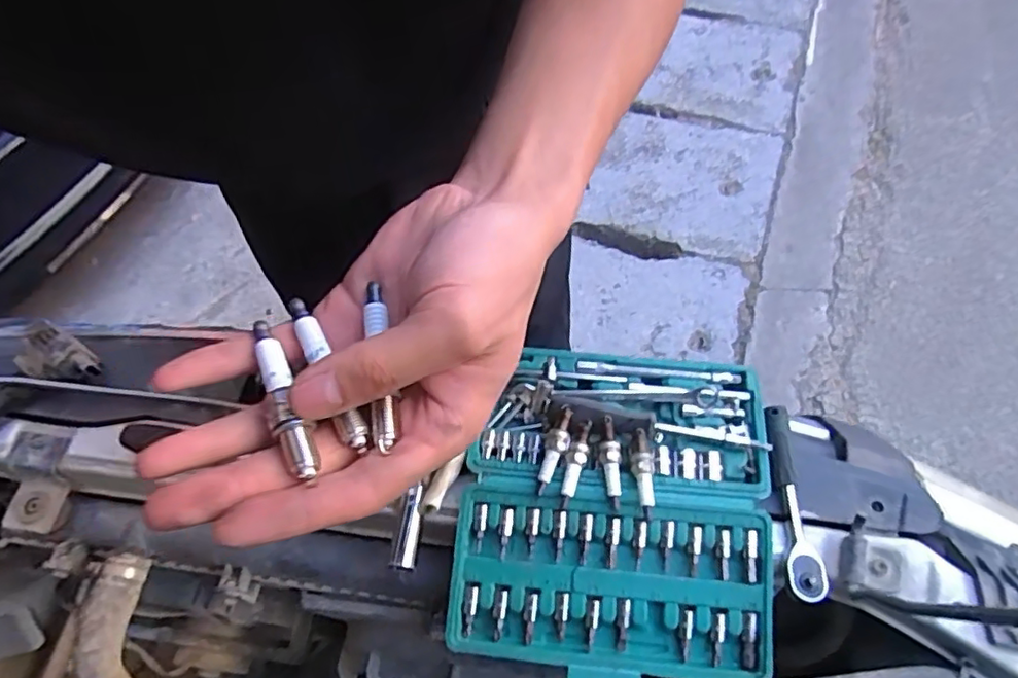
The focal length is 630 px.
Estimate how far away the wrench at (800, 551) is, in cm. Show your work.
Edges: (766, 408), (814, 603)
True size across the line of sight ≈ 15.3 cm
Size in pixels = sqrt((814 - 766)^2 + (603 - 408)^2) = 201 px
Depth = focal length * true size / size in pixels = 630 * 15.3 / 201 = 48.0 cm
